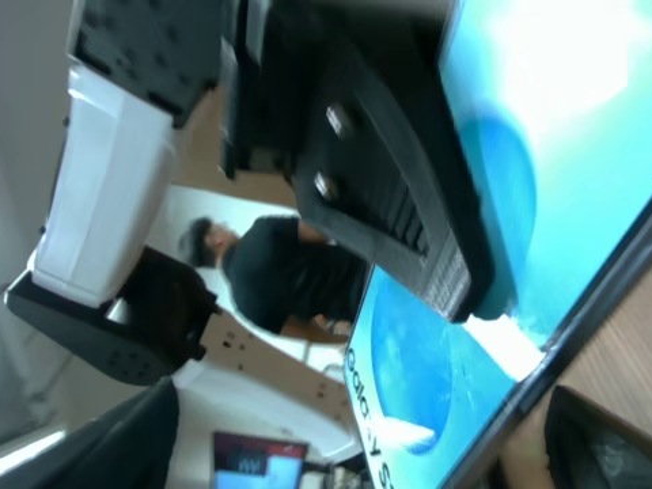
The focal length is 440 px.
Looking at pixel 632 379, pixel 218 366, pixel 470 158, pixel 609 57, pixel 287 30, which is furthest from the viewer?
pixel 218 366

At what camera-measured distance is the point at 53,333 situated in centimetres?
32.2

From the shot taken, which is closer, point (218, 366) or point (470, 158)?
point (470, 158)

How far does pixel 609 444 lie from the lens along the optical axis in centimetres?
6.7

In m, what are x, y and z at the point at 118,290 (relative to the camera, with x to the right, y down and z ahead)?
(-0.150, 0.033, 0.335)

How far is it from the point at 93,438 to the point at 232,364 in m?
0.323

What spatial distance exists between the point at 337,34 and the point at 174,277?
321 mm

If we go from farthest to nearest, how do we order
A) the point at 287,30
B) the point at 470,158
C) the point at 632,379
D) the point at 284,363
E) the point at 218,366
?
1. the point at 284,363
2. the point at 218,366
3. the point at 632,379
4. the point at 287,30
5. the point at 470,158

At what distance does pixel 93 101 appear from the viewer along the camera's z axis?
22.4cm

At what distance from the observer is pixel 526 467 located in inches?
15.89

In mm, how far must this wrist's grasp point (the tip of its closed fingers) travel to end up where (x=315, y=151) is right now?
70

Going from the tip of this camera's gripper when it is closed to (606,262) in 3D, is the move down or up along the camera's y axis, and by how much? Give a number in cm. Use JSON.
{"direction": "up", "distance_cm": 3.2}

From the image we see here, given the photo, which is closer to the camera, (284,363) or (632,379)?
(632,379)

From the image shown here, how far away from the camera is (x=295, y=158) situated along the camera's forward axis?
140 millimetres

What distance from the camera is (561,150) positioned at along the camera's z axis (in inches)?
2.59

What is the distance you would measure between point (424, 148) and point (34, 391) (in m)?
4.175

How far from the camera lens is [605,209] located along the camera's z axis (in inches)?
2.30

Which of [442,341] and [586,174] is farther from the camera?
[442,341]

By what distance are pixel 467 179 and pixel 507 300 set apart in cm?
2.4

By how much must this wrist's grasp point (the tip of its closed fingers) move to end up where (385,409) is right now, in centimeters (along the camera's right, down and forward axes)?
(1.0, 1.5, 3.8)

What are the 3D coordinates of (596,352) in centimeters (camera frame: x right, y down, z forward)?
(21.2, 8.5, 32.6)

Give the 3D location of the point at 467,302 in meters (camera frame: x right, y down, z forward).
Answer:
(0.026, 0.010, 0.078)

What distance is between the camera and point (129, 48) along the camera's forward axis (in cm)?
20.1

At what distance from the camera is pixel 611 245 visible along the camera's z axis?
57mm

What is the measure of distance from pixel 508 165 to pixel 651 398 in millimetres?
282

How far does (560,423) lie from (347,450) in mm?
374

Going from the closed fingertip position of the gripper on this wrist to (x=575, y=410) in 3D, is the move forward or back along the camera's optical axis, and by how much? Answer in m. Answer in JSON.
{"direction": "back", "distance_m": 0.017}
